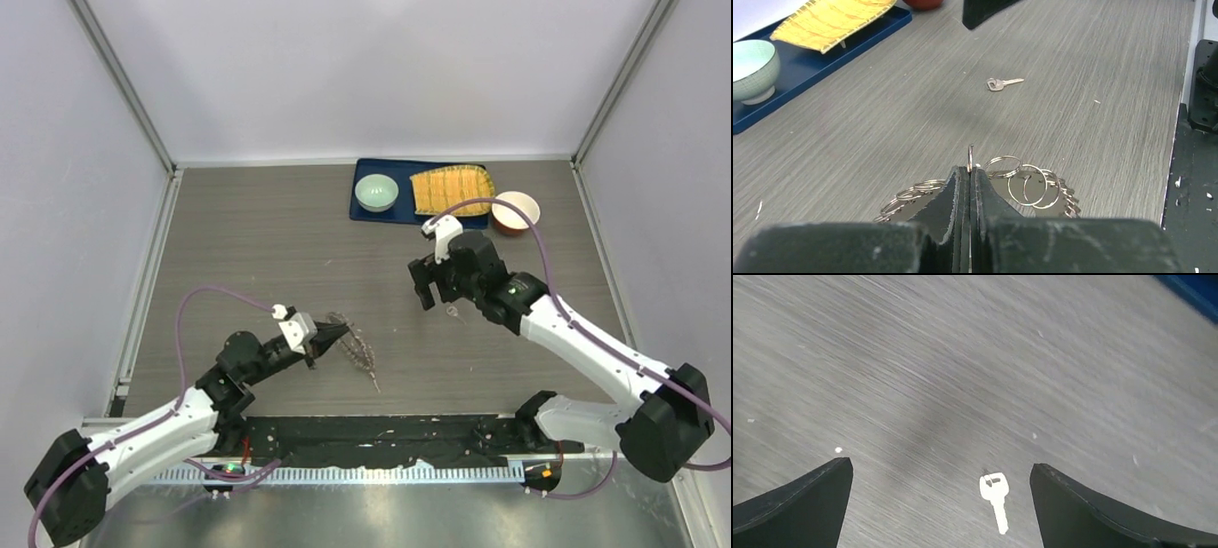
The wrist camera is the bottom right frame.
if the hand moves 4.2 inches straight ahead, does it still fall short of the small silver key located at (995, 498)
no
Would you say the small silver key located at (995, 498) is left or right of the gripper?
Right, I think.
